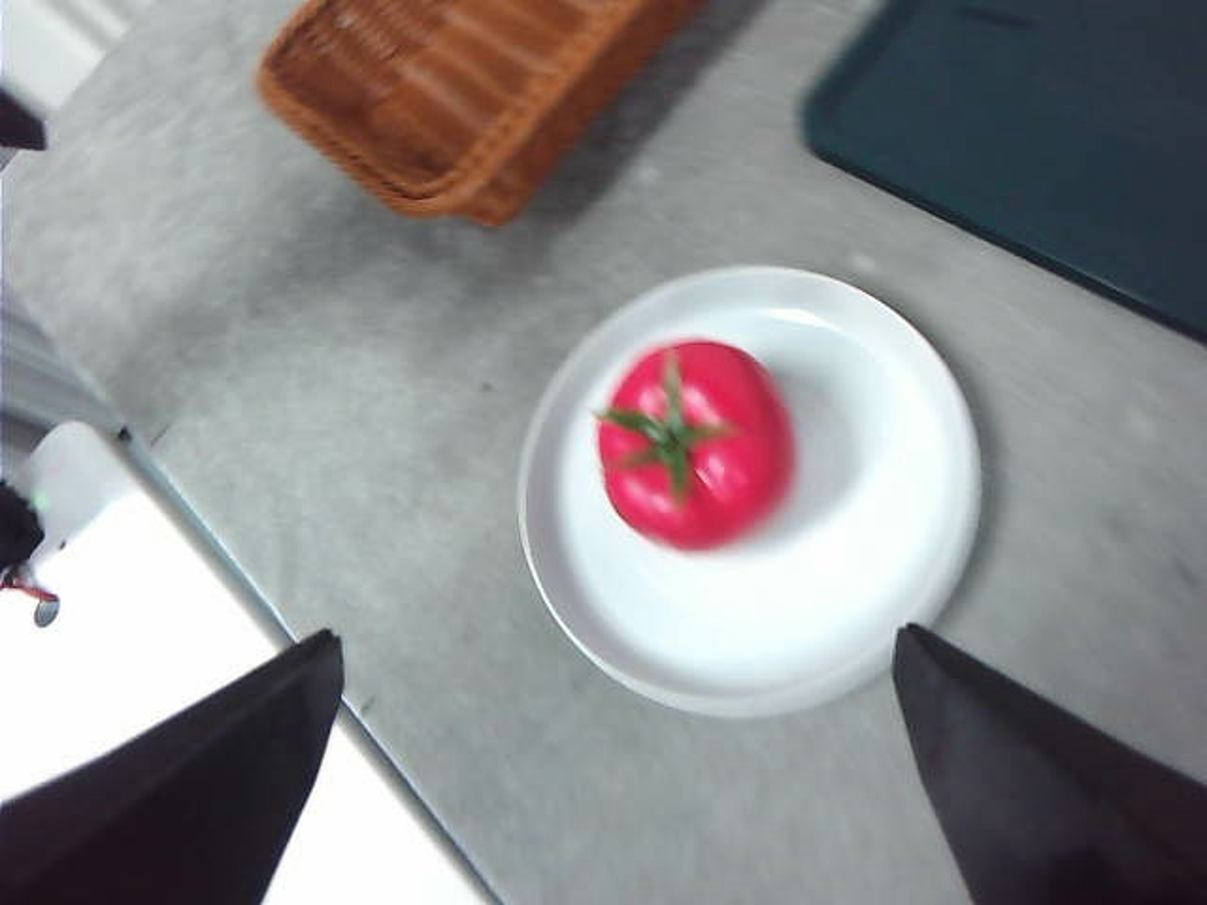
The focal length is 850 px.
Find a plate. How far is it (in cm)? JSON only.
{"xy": [868, 566], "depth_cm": 32.6}
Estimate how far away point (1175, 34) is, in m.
0.353
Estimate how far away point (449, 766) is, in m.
0.363
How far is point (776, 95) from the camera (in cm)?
42.0
